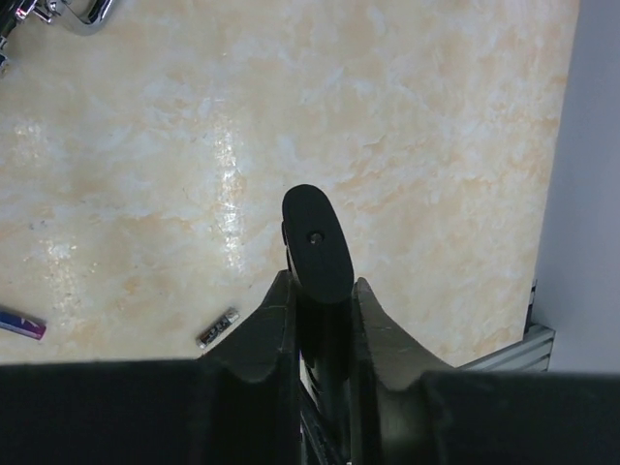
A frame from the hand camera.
Kindly provide the distance between the surface at (455,157) and the surface at (68,355). Roughly is fine. -> roughly 0.40 metres
How far is the surface at (564,270) from me, looking through this camera? Roughly is fine. -> roughly 0.60 metres
In three-dimensional space, how far apart are the surface at (522,45) and the surface at (404,182)? Roughly is fine. -> roughly 0.21 metres
Depth check: is the surface at (522,45) in front of the surface at (291,159) from the camera's point of view? -> no
How far does the camera sit from the surface at (455,157)? Roughly is fine. -> roughly 0.45 metres
Quick one: depth of the surface at (64,56)? Roughly is fine. -> roughly 0.27 metres
